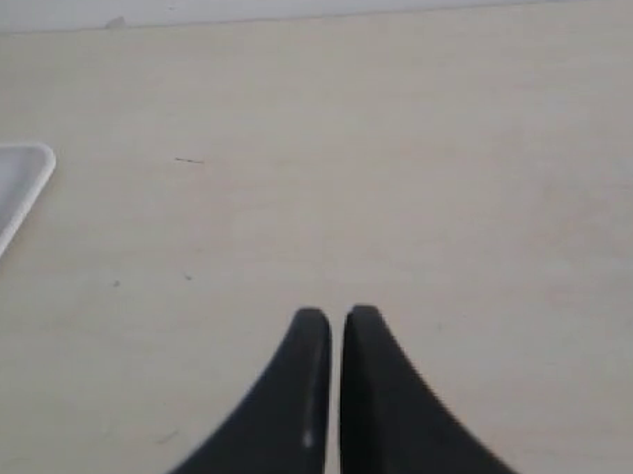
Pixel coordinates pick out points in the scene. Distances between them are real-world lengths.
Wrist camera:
**How far are the point at (407,27) and the point at (89,163) from each other? Answer in a sentence.**
The straight-line distance between the point at (407,27) and the point at (89,163) is 32.4 cm.

**Depth estimate for the point at (584,170), please. Answer in a sentence.**
In this image, the depth of the point at (584,170) is roughly 44.1 cm.

**Of the two, the point at (121,273) and the point at (89,163), which one is farther back? Answer in a sentence.**
Of the point at (121,273) and the point at (89,163), the one with the larger depth is the point at (89,163).

**Report the depth difference of the point at (407,27) with respect to the point at (315,265). Answer in a sentence.**
The distance from the camera to the point at (407,27) exceeds that to the point at (315,265) by 24.8 cm.

**Estimate the camera's range to the point at (451,179). Answer in a sentence.**
Along the camera's viewing axis, the point at (451,179) is 44.5 cm out.

**Need depth of the point at (261,190) from the camera. Answer in a sentence.**
Looking through the camera, the point at (261,190) is about 45.4 cm away.

**I'd like to know the distance between the point at (584,170) and the point at (121,273). Answer in a sentence.**
The actual distance between the point at (584,170) and the point at (121,273) is close to 29.5 cm.

**Using depth, how far is the point at (261,190) from the point at (315,265)? Answer in a sentence.**
The point at (315,265) lies at a distance from the point at (261,190) of about 8.4 cm.

